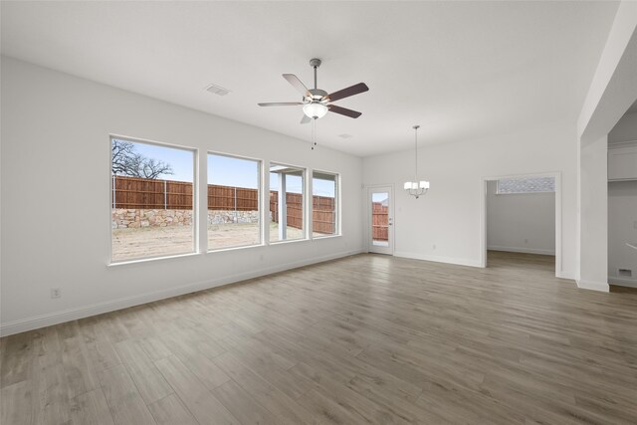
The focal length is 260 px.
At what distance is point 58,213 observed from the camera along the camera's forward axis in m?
3.21

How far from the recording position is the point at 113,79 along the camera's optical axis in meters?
3.41

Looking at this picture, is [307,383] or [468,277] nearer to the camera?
[307,383]

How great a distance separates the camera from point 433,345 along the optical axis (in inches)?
104

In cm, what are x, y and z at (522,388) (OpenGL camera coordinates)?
(157, -136, -200)

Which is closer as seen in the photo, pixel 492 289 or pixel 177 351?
pixel 177 351

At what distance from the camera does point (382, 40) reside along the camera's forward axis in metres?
2.61

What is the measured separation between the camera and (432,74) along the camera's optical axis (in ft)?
10.7

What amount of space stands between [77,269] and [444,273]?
6.25 m

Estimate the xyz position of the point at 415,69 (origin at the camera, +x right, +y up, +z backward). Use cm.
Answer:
(117, 173, -314)

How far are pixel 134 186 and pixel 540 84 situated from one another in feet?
19.6

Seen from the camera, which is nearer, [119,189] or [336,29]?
[336,29]

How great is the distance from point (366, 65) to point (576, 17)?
1.86m

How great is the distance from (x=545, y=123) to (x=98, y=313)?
820cm

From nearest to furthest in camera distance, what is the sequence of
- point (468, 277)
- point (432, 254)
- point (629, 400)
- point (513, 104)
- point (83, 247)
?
point (629, 400) → point (83, 247) → point (513, 104) → point (468, 277) → point (432, 254)

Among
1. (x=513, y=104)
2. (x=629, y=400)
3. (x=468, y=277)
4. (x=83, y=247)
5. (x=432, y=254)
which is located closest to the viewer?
(x=629, y=400)

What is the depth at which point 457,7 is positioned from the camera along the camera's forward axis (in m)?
2.19

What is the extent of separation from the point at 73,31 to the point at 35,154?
1.54 m

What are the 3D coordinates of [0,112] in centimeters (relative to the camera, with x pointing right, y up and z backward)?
(-348, 109, -285)

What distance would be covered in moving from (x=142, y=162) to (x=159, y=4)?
8.25 feet

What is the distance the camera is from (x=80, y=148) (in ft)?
11.1

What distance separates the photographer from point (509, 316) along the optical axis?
3.36 m

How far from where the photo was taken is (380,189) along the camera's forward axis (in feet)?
26.2
